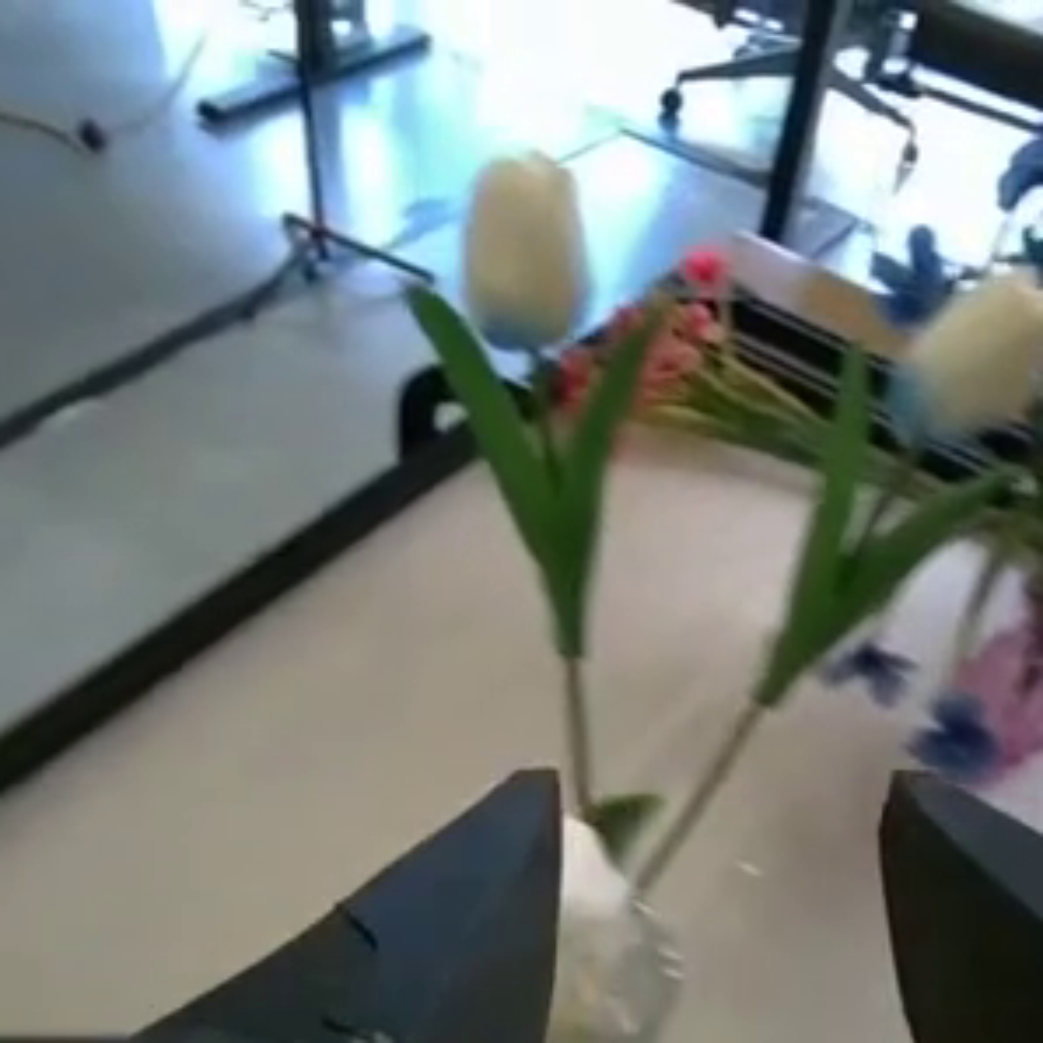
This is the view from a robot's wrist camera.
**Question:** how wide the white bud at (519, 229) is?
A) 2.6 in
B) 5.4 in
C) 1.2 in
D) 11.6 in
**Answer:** C)

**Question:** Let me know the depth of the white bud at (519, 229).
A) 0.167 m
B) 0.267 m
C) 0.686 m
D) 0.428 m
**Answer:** B)

